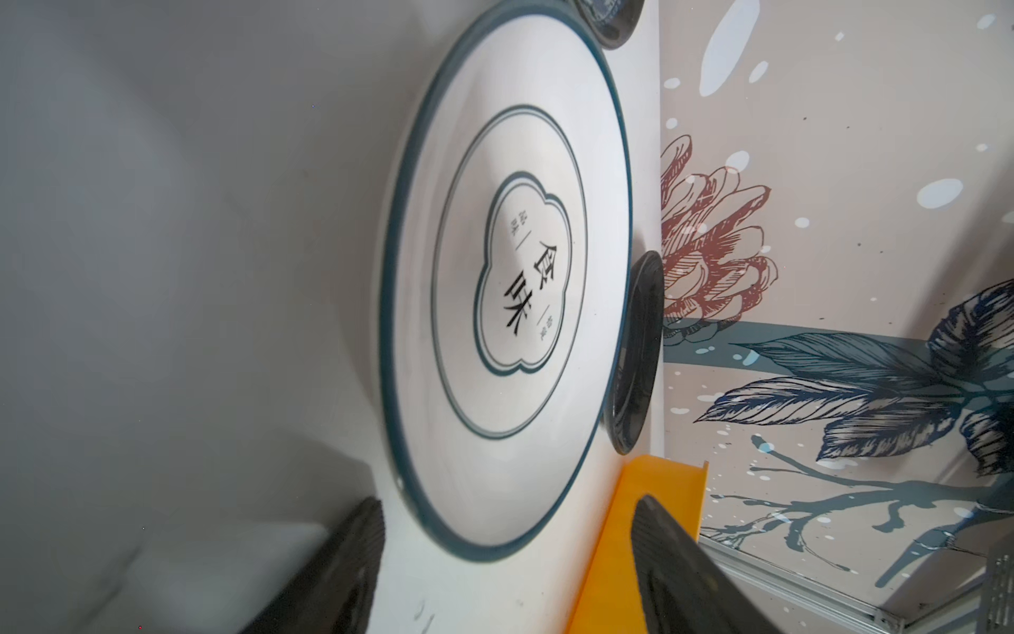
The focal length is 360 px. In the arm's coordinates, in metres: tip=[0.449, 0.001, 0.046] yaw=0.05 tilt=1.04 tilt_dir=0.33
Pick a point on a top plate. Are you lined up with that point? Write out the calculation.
Top plate: at (508, 245)
Spot straight below the gripper: (422, 471)
Gap right in the image ≈ 0.050 m
Gap up in the image ≈ 0.063 m
Image right, in the arm's axes = (cos(yaw), sin(yaw)) = (cos(0.05), sin(0.05)) = (0.999, 0.050)
Image up, in the arm's axes = (-sin(yaw), cos(yaw)) = (-0.050, 0.999)
Move = gap right × image right + gap up × image up = 0.050 × (0.999, 0.050) + 0.063 × (-0.050, 0.999) = (0.047, 0.065) m
Goal = tip + move = (0.449, 0.001) + (0.047, 0.065) = (0.496, 0.066) m
Distance to move = √(0.047² + 0.065²) = 0.080 m
Lined up (within 0.02 m)? 0.080 ≥ 0.02, so no
